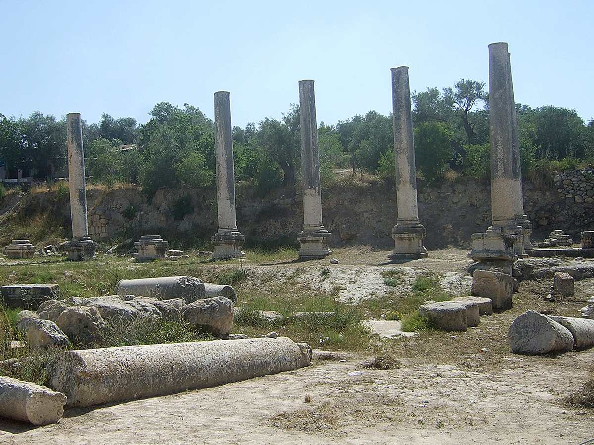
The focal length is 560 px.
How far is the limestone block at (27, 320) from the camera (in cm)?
744.5
